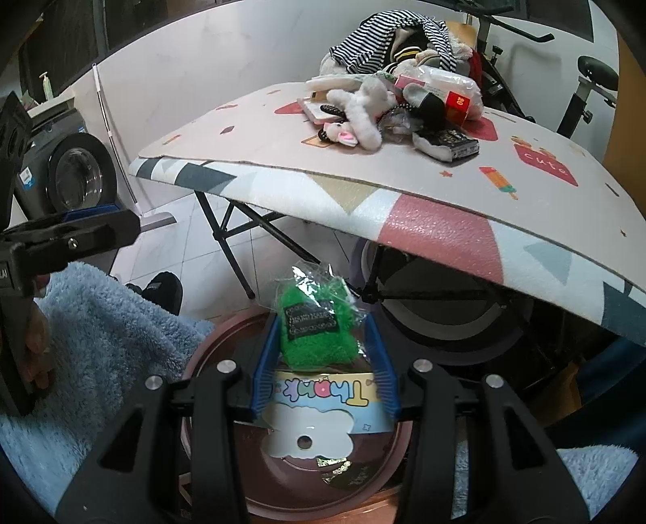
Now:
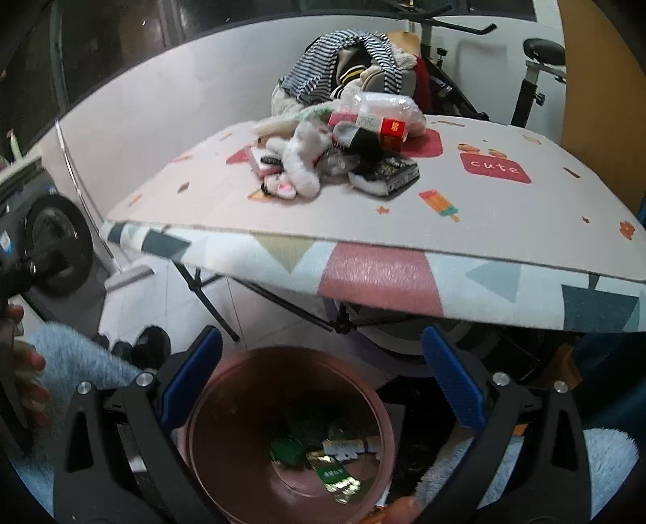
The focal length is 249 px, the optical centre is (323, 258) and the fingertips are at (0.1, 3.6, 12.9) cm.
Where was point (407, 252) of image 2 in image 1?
[471, 215]
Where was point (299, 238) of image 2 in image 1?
[361, 183]
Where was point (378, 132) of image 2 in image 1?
[444, 102]
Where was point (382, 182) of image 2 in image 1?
[447, 148]
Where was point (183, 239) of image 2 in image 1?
[227, 173]
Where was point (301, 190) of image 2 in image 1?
[364, 140]
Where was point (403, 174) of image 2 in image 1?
[466, 146]
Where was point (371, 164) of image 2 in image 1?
[434, 131]
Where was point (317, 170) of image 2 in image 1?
[380, 126]
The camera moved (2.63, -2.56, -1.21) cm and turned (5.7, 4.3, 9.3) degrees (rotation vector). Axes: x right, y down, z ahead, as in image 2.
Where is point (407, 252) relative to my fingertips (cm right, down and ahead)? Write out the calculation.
Match in image 1: (471, 215)
Lens distortion: too large to triangulate
Estimated depth ≈ 17.1 cm
Right of the camera ≈ 6.0 cm
Down from the camera ≈ -0.4 cm
Offset = (right, down, depth) − fingertips = (6.0, -0.4, 17.1) − (0.1, 3.6, 12.9) = (5.9, -4.0, 4.2) cm
Is that point where the fingertips would close? no
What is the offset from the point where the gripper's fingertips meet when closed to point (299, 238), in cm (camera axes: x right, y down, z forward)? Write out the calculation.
Match in image 1: (361, 183)
Lens distortion: small
Without the rotation = (361, 183) rotated by (-5.7, -4.3, -9.3) degrees = (331, 206)
Disparity in x = 331 − 299 = 32 px
Pixels from centre = 331 − 323 = 8 px
Depth = (focal length × move right − pixels from centre × move ahead) / disparity = (249 × 2.63 − 8 × (-1.21)) / 32 = (654.87 − (-9.68)) / 32 = 664.55 / 32 = 20.8 cm
Right of the camera = (x − centre x) × depth / focal length = (299 − 323) × 20.8 / 249 = -2.0 cm
Down from the camera = (y − centre y) × depth / focal length = (238 − 258) × 20.8 / 249 = -1.7 cm
Offset = (right, down, depth) − fingertips = (-2.0, -1.7, 20.8) − (0.1, 3.6, 12.9) = (-2.1, -5.3, 7.9) cm
Is that point where the fingertips would close? no
